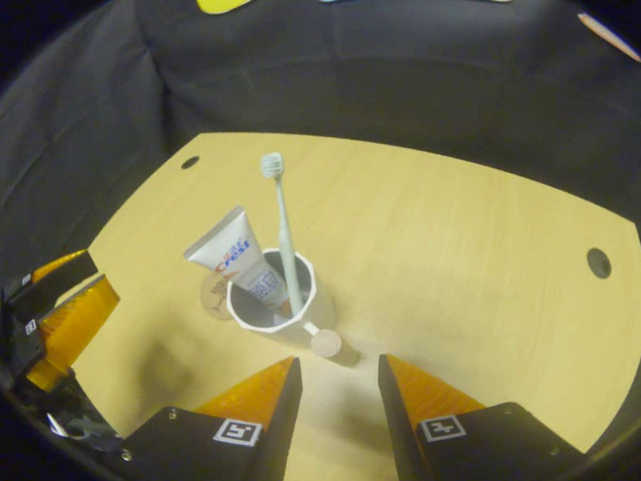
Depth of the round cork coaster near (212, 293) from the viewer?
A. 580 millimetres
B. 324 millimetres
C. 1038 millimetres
B. 324 millimetres
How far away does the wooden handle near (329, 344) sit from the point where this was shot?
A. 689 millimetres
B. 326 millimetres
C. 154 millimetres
C. 154 millimetres
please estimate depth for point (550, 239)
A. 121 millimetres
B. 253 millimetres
B. 253 millimetres
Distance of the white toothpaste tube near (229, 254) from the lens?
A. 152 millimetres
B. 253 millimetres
A. 152 millimetres
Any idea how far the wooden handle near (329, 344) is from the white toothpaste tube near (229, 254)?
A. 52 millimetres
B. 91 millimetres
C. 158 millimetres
B. 91 millimetres
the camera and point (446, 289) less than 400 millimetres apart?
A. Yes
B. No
A. Yes
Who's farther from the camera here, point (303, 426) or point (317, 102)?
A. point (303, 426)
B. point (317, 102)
B. point (317, 102)
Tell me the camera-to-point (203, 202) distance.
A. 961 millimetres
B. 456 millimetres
B. 456 millimetres
